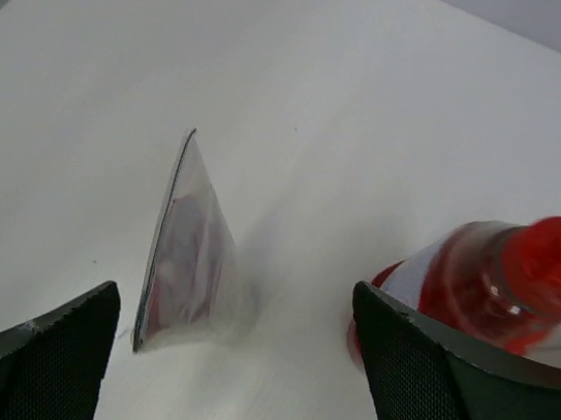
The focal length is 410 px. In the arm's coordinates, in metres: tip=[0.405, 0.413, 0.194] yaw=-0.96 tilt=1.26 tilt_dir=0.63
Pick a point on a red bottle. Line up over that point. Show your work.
Red bottle: pixel (496, 280)
Where the gripper would land: (248, 344)
Error right in the image: about 0.090 m
Error up in the image: about -0.001 m
Image right, in the arm's axes = (cos(yaw), sin(yaw)) = (cos(-0.96), sin(-0.96)) = (0.574, -0.819)
Image up, in the arm's axes = (-sin(yaw), cos(yaw)) = (0.819, 0.574)
Move = error right * image right + error up * image up = 0.090 * (0.574, -0.819) + (-0.001) * (0.819, 0.574) = (0.051, -0.074) m
Target = tip + move = (0.405, 0.413) + (0.051, -0.074) = (0.456, 0.339) m
Length of the move = sqrt(0.051^2 + (-0.074)^2) = 0.090 m
Lined up before moving (within 0.02 m)? 0.090 >= 0.02, so no
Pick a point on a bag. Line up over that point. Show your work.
Bag: pixel (193, 300)
Where the gripper would land: (248, 344)
Error right in the image: about -0.018 m
Error up in the image: about 0.000 m
Image right, in the arm's axes = (cos(yaw), sin(yaw)) = (cos(-0.96), sin(-0.96)) = (0.574, -0.819)
Image up, in the arm's axes = (-sin(yaw), cos(yaw)) = (0.819, 0.574)
Move = error right * image right + error up * image up = -0.018 * (0.574, -0.819) + 0.000 * (0.819, 0.574) = (-0.010, 0.015) m
Target = tip + move = (0.405, 0.413) + (-0.010, 0.015) = (0.395, 0.428) m
Length of the move = sqrt((-0.010)^2 + 0.015^2) = 0.018 m
Lined up before moving (within 0.02 m)? 0.018 < 0.02, so yes
